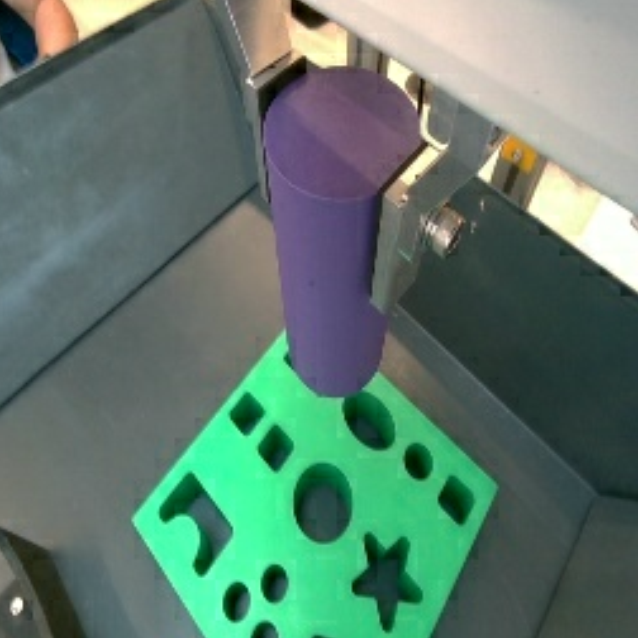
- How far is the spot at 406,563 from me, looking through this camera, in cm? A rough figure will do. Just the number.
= 33
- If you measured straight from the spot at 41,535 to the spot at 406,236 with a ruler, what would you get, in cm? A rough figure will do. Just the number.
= 43
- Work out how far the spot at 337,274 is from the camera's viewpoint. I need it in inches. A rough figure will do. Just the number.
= 5
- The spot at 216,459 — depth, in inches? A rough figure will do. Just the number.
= 14
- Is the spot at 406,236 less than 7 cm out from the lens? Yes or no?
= No.
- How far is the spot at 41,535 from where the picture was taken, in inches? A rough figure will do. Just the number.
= 15
